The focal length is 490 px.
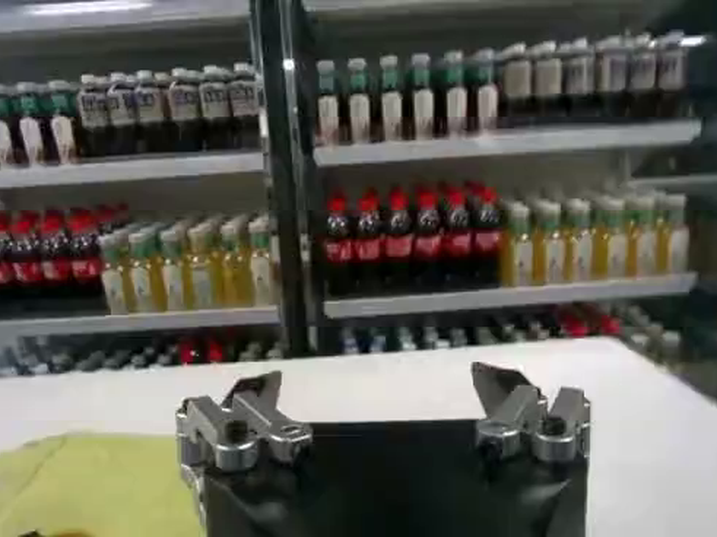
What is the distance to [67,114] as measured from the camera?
3.772 ft

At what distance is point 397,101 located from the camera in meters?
1.117

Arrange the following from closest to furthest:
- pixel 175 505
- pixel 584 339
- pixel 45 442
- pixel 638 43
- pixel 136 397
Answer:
pixel 175 505 < pixel 45 442 < pixel 136 397 < pixel 584 339 < pixel 638 43

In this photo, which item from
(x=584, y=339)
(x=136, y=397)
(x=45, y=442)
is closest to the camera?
(x=45, y=442)

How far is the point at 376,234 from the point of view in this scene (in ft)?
3.754

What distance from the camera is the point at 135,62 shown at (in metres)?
1.339

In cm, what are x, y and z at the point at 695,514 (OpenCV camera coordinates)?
(24.1, 17.5, 33.3)

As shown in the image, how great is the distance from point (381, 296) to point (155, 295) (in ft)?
1.789

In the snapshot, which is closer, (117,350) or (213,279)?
(213,279)

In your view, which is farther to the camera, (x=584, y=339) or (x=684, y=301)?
(x=684, y=301)

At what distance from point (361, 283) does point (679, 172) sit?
0.833m

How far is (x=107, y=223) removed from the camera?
1249 mm

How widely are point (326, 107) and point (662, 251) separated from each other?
85.5 cm

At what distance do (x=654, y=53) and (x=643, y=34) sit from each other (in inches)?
13.07

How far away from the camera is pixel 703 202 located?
3.546ft

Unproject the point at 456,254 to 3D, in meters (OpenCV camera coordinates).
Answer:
(0.232, -0.032, 1.143)

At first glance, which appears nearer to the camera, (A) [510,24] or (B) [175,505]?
(B) [175,505]

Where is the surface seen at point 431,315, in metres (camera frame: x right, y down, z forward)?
(0.202, 0.131, 1.332)

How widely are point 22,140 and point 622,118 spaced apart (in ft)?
4.662

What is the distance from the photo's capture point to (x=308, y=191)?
1.073 meters

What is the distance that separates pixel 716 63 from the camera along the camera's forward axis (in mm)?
1044

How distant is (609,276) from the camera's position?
1.134 meters

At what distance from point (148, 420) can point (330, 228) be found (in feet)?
2.265
